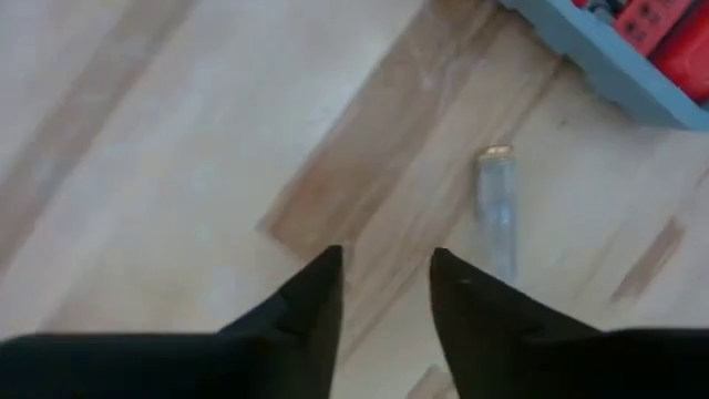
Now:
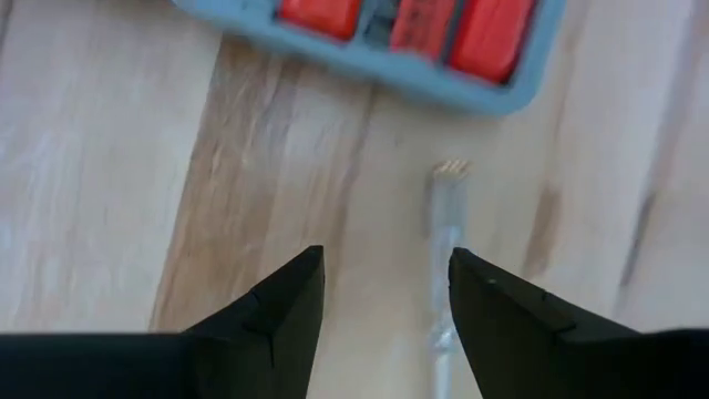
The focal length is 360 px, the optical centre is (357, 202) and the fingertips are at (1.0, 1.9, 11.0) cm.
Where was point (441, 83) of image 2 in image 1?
[649, 78]
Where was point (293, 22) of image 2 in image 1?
out of view
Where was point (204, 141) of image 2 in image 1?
[395, 55]
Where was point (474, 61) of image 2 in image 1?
[686, 70]
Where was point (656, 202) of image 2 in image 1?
out of view
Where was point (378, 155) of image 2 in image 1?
[537, 131]
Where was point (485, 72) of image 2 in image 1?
[690, 85]
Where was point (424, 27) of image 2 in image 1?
[648, 24]
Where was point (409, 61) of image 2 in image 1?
[627, 47]
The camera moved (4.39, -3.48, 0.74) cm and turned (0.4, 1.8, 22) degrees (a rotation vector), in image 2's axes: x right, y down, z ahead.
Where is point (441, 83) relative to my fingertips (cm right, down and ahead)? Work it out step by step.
Match in image 1: (649, 78)
Lens distortion: small
Without the rotation = (649, 78) rotated by (-0.4, -1.8, -22) degrees = (565, -12)
Parallax in x = 565 - 441 = 124 px
Pixels from centre = 565 - 357 = 208 px
Depth = (focal length × move right - pixels from centre × move ahead) / parallax = (360 × 4.39 - 208 × 0.74) / 124 = (1580.4 - 153.92) / 124 = 1426.48 / 124 = 11.5 cm
Right of the camera = (x - centre x) × depth / focal length = (441 - 357) × 11.5 / 360 = 2.7 cm
Down from the camera = (y - centre y) × depth / focal length = (83 - 202) × 11.5 / 360 = -3.8 cm
From the fingertips = (right, down, depth) - fingertips = (2.7, -3.8, 11.5) - (1.0, 1.9, 11.0) = (1.7, -5.7, 0.5) cm
Would the fingertips close on that exact spot? no
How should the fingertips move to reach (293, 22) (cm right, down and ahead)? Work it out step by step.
Match in image 1: out of view, so can't triangulate
Depth ≈ 11.0 cm
Right of the camera = (x - centre x) × depth / focal length = (293 - 357) × 11.0 / 360 = -2.0 cm
Down from the camera = (y - centre y) × depth / focal length = (22 - 202) × 11.0 / 360 = -5.5 cm
From the fingertips = (right, down, depth) - fingertips = (-2.0, -5.5, 11.0) - (1.0, 1.9, 11.0) = (-3.0, -7.4, 0.0) cm
Would the fingertips close on that exact spot? no
